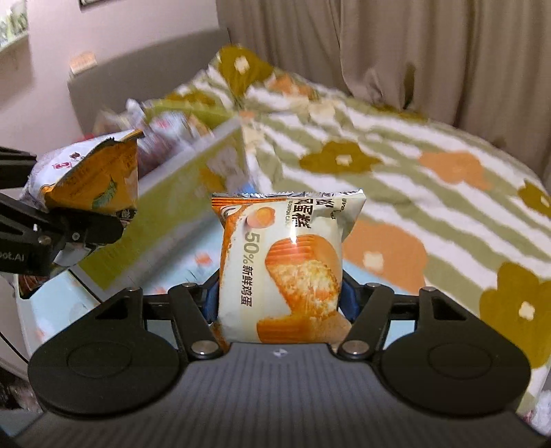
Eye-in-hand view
The z-distance from the camera to the point at 220,205 is 5.2 inches.
From where the picture was taken, the point at 286,56 is about 52.1 inches away.
The vector from the point at 286,56 to the point at 220,205 has a length of 59.8 inches.
The z-distance from the camera to the point at 230,301 is 4.1 inches.
Seen from the camera, the point at 301,338 lies at a depth of 3.7 inches.
Measured in 3D, the distance from the point at 230,301 to the point at 367,168 is 26.8 inches.
The picture puts the point at 148,171 at a depth of 10.2 inches.
